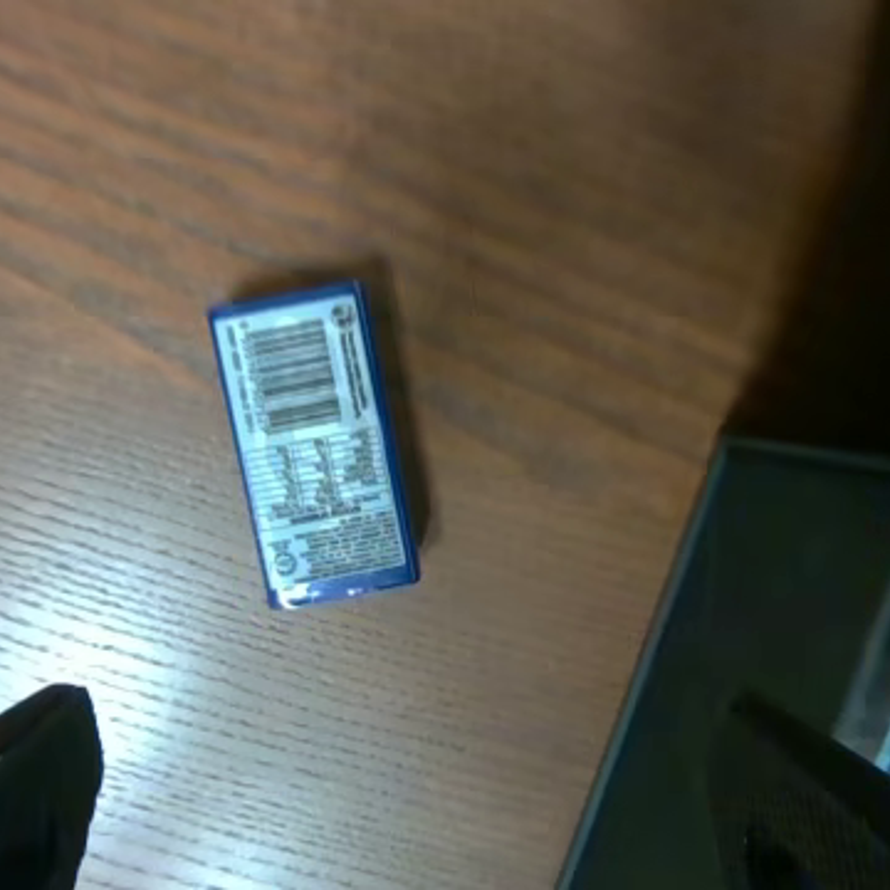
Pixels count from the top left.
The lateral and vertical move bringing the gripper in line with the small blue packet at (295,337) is 24 millimeters left and 10 millimeters up.
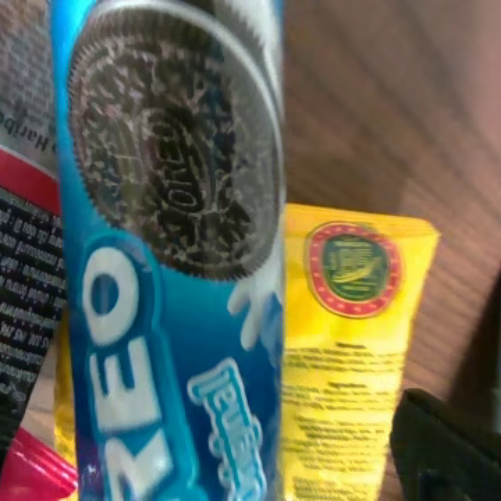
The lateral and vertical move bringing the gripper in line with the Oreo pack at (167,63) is 2 millimeters left and 68 millimeters up.
